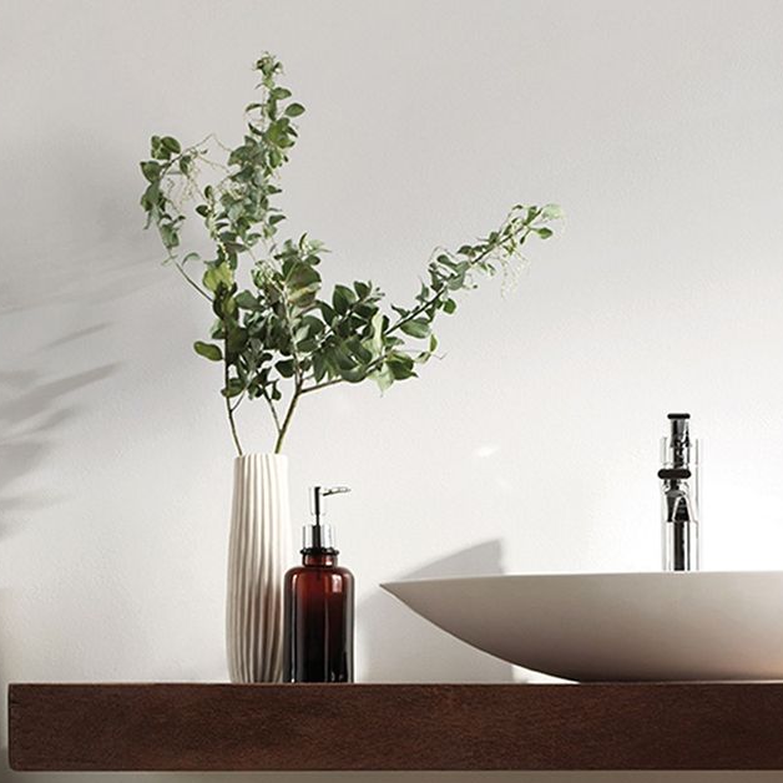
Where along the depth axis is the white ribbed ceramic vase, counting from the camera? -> 225 cm.
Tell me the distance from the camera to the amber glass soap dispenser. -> 225 cm.
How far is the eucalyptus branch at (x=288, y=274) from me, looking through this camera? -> 225 cm.
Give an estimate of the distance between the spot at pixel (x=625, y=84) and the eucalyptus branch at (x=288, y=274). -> 41 cm.
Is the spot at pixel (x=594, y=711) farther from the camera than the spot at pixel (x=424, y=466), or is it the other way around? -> The spot at pixel (x=424, y=466).
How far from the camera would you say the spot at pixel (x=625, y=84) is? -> 239 cm.
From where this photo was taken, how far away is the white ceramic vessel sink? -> 209 cm.
